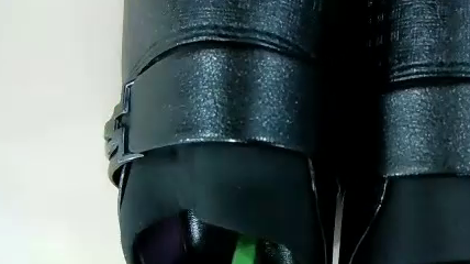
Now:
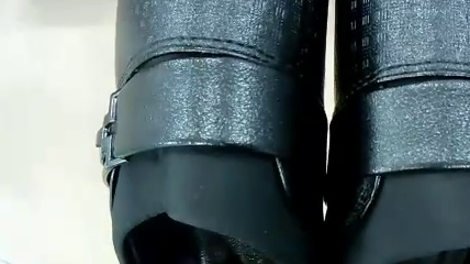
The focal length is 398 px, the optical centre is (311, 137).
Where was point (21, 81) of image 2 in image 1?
out of view
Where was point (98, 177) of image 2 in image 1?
[86, 145]
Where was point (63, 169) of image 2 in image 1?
[15, 133]
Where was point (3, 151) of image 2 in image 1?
out of view
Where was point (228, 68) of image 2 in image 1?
moved
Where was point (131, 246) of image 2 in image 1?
on the gripper
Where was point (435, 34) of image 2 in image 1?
moved
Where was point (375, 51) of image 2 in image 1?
moved
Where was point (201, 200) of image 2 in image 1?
moved
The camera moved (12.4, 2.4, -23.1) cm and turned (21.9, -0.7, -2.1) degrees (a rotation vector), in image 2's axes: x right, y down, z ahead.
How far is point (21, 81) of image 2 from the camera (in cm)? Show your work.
Same point in image 1: out of view, so can't triangulate
Depth ≈ 41.4 cm
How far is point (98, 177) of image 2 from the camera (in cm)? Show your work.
Same point in image 1: (86, 145)
Lens distortion: too large to triangulate
Depth ≈ 40.4 cm
